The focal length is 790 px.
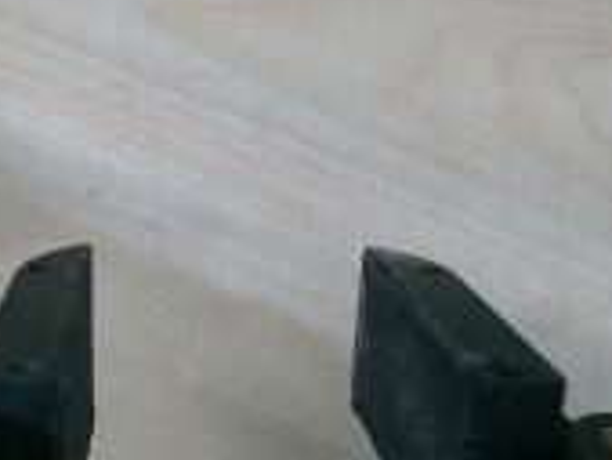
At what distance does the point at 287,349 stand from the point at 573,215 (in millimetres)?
58

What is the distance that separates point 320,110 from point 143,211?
0.04 metres

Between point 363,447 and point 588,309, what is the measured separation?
4.6 centimetres

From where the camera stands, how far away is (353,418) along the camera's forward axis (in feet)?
0.46

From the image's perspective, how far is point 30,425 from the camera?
0.224 feet

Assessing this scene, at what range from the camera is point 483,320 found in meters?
0.09

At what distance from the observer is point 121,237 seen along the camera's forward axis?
0.512 feet

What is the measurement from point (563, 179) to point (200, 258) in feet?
0.23

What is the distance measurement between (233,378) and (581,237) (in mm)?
68

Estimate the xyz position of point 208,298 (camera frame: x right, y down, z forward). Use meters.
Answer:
(-0.019, 0.013, 0.150)

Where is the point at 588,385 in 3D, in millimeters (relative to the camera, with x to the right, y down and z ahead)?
(47, 27, 143)

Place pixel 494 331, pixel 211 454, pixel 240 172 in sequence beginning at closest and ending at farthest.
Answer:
pixel 494 331, pixel 211 454, pixel 240 172

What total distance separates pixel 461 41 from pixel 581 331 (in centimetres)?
6.3

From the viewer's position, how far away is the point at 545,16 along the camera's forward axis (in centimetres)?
17.3

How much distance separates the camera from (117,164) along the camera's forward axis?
0.533 feet

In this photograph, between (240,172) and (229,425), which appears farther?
(240,172)

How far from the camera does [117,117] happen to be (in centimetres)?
16.7

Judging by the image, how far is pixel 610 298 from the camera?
0.489 ft

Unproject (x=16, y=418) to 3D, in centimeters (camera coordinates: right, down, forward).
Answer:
(-2.6, 1.7, 6.8)

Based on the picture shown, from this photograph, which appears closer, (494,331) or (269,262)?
(494,331)

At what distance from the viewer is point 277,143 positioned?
6.43 inches

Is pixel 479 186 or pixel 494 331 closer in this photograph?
pixel 494 331

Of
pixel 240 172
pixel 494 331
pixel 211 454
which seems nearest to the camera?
pixel 494 331
